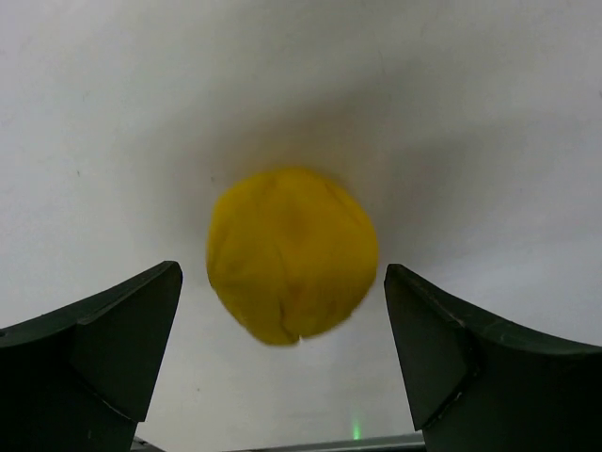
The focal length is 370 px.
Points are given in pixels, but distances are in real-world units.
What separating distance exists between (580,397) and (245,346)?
0.22 m

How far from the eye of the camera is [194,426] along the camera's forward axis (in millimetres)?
367

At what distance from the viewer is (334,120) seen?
13.4cm

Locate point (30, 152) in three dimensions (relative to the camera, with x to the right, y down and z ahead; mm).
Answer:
(-114, -34, 158)

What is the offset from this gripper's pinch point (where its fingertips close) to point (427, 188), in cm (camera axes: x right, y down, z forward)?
(6.0, -3.3, 0.0)

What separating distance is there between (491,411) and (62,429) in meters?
0.09

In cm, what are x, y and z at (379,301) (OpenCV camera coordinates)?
(4.7, 3.9, 20.1)

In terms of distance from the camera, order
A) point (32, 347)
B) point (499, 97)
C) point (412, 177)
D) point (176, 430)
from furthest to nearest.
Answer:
point (176, 430), point (412, 177), point (499, 97), point (32, 347)

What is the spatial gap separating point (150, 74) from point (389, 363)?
217 mm

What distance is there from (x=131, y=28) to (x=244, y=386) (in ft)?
0.84

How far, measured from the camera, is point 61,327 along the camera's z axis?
0.270 feet

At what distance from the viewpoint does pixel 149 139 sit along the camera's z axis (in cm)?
14.8

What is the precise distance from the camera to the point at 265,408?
31.6cm

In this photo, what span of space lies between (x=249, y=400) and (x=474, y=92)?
11.15 inches

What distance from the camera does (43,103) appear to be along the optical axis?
0.14 meters

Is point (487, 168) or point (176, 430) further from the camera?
point (176, 430)

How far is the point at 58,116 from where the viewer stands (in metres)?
0.14

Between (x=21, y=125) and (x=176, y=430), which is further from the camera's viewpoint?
(x=176, y=430)

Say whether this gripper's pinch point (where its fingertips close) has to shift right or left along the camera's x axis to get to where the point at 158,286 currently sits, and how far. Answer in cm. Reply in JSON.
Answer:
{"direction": "left", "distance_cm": 4.2}

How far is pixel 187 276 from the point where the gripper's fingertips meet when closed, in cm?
7.8

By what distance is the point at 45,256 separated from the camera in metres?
0.21

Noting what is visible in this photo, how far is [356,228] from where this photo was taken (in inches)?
5.25

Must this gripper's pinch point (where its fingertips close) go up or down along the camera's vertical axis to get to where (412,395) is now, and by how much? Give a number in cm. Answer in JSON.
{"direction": "down", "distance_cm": 3.5}

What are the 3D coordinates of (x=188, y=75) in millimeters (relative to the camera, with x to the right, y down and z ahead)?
(-37, -54, 129)

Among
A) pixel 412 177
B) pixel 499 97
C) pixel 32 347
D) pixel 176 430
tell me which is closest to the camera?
pixel 32 347

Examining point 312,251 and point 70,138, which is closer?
point 312,251

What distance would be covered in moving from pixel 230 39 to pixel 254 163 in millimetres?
47
